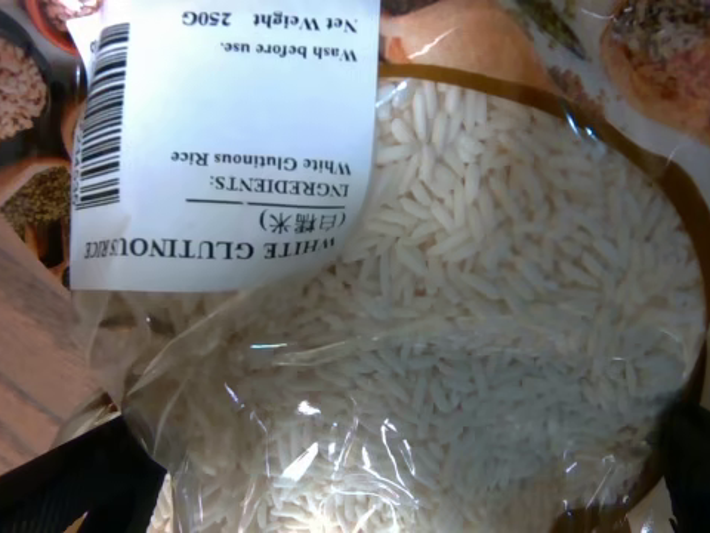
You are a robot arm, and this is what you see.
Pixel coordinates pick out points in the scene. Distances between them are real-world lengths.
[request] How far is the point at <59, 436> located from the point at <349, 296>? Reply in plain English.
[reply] Taking depth into account, the point at <59, 436> and the point at <349, 296> are 9.4 centimetres apart.
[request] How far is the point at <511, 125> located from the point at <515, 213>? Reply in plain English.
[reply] Taking depth into account, the point at <511, 125> and the point at <515, 213> are 1.3 centimetres apart.
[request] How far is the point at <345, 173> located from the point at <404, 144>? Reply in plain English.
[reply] Taking depth into account, the point at <345, 173> and the point at <404, 144> are 1.0 centimetres apart.
